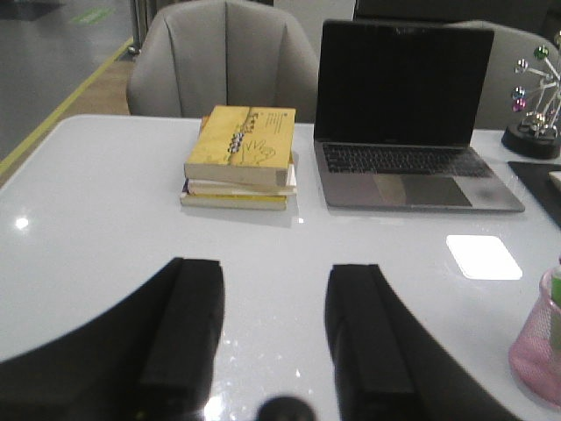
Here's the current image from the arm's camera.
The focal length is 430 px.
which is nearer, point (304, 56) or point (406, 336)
Point (406, 336)

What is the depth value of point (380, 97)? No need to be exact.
78 cm

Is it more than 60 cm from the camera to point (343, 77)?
Yes

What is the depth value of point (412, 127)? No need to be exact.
81 cm

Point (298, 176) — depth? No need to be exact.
71 cm

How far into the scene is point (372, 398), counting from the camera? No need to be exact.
7 cm

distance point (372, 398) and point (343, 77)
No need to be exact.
74 cm

